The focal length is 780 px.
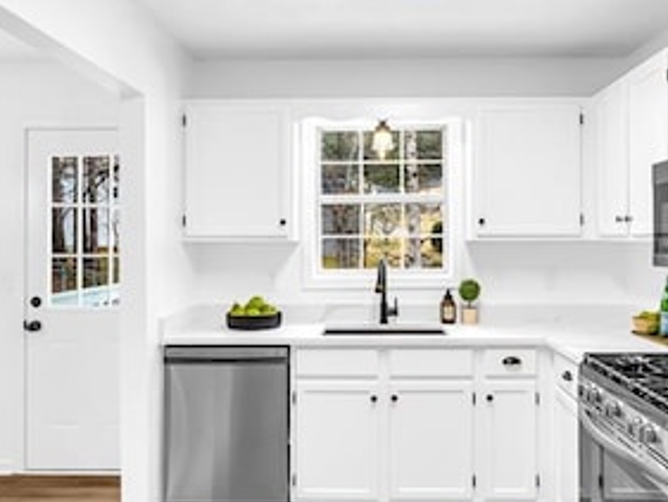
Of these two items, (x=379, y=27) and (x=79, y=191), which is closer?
(x=379, y=27)

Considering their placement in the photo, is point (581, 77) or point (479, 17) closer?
point (479, 17)

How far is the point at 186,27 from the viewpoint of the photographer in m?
4.00

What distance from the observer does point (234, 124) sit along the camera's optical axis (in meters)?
4.40

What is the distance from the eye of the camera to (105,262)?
4.86 meters

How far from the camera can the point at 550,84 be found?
4.62 m

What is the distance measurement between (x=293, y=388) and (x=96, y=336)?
1499 millimetres

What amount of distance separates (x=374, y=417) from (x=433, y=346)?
471 mm

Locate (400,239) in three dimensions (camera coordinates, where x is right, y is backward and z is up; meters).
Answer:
(0.41, -4.74, 0.08)

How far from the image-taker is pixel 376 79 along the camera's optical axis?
465 cm

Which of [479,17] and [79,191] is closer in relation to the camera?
[479,17]

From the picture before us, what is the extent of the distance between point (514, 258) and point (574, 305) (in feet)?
1.46

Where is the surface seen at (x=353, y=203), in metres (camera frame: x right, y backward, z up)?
(0.12, -4.75, 0.29)

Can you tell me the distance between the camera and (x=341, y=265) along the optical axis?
4771mm

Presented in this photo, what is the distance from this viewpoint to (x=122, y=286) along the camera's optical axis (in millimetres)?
3791

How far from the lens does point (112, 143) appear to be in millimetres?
4823

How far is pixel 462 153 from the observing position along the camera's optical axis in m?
4.51

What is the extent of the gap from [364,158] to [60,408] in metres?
2.40

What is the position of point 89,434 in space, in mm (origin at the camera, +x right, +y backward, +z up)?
(-1484, -4824, -1112)

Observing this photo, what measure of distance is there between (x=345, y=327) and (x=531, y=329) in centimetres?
105

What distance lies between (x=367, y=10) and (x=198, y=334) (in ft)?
6.08
